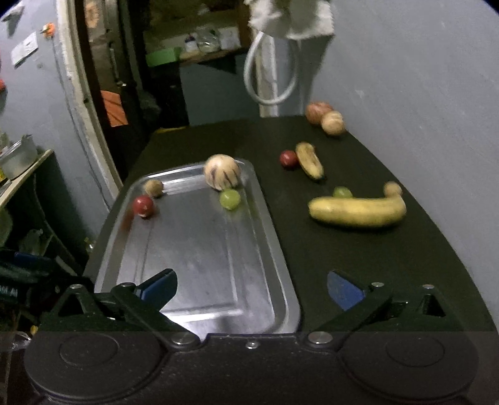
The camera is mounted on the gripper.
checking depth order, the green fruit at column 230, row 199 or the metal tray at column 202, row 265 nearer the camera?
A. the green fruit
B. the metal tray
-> B
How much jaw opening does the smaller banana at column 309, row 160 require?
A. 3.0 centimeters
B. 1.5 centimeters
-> A
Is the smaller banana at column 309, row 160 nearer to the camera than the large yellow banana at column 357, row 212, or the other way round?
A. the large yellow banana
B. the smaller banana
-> A
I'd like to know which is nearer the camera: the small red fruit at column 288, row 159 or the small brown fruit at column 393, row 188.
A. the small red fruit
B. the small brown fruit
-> B
